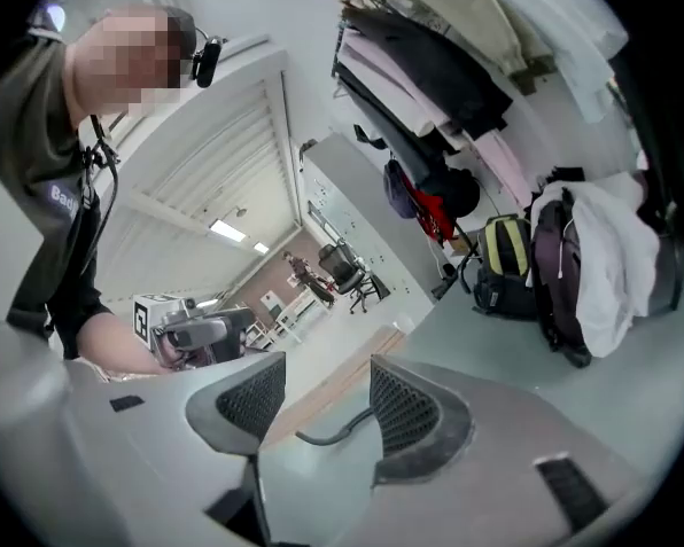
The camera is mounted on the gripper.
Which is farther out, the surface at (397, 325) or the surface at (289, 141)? The surface at (289, 141).
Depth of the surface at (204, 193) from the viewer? 194 centimeters.
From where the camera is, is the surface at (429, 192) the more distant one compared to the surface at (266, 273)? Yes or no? No.
